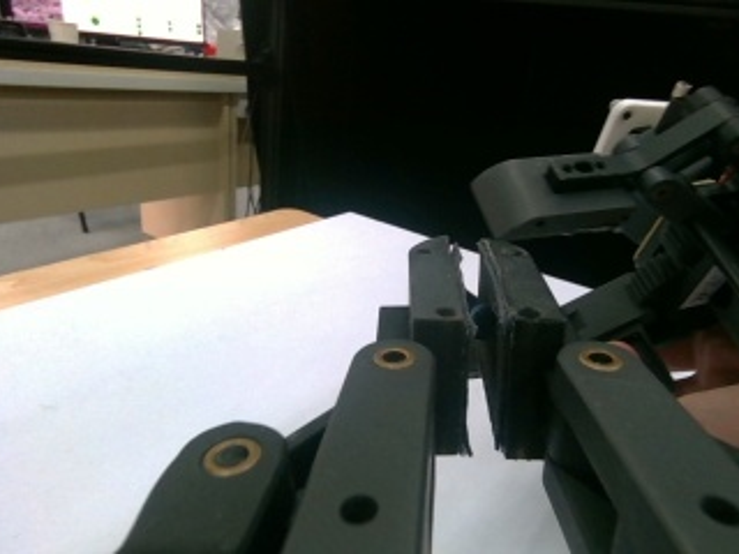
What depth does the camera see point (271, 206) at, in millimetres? 1568 mm.
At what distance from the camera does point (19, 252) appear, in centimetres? 200.9 cm.
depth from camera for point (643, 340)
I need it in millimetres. 183 mm.
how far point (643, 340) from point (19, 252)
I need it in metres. 2.321 m.
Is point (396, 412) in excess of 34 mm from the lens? Yes.
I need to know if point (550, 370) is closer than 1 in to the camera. No.
